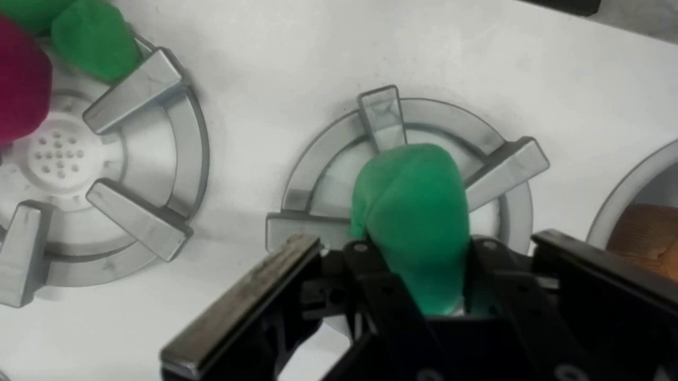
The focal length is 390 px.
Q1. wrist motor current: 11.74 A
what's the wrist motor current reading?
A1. 11.74 A

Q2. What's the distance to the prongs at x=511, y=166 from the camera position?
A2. 19 centimetres

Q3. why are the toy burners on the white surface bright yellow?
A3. They aren't yellow, they're grey.

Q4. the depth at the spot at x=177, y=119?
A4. 19 centimetres

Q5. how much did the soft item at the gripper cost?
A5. Can't tell its price from a photo.

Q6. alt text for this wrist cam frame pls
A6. A black gripper at a soft green object over a grey toy-like burner on a white surface, with more soft items at upper left.

